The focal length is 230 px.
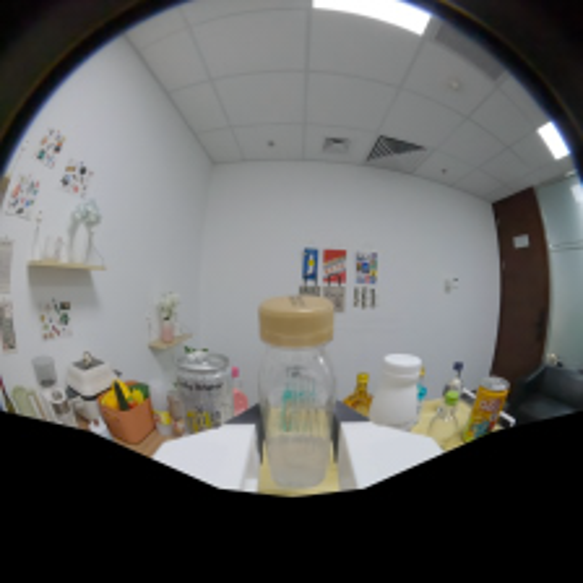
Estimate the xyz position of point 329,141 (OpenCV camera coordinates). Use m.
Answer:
(0.331, -1.334, 1.660)

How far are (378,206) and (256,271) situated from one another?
1.34 meters

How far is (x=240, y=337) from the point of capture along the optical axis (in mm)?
2040

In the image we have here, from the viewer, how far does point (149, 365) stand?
3.877 ft

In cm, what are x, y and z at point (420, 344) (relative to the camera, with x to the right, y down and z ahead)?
(130.8, 52.7, 201.0)

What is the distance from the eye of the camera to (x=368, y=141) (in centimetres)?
157.7

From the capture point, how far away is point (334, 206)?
2011 millimetres

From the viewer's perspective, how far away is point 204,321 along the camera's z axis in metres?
2.04

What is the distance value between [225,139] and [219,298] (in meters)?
1.47

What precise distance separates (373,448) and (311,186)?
7.338 feet

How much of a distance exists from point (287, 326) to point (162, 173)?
5.281 ft

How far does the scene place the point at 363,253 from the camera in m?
2.01

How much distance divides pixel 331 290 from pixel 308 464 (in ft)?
6.42

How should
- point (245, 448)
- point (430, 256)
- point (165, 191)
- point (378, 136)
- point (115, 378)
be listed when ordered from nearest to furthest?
point (245, 448), point (115, 378), point (165, 191), point (378, 136), point (430, 256)

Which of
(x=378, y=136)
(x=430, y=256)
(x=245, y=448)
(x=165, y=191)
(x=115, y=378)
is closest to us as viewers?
(x=245, y=448)

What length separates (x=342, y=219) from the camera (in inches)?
79.16

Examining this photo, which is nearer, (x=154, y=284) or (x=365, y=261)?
(x=154, y=284)

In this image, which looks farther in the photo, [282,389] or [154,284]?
[154,284]

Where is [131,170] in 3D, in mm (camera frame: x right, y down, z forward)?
(-868, -666, 854)

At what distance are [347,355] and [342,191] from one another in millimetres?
1566

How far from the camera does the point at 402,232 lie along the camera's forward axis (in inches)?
78.80

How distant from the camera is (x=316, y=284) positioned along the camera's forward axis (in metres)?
2.02

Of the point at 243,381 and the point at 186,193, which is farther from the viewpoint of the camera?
the point at 243,381
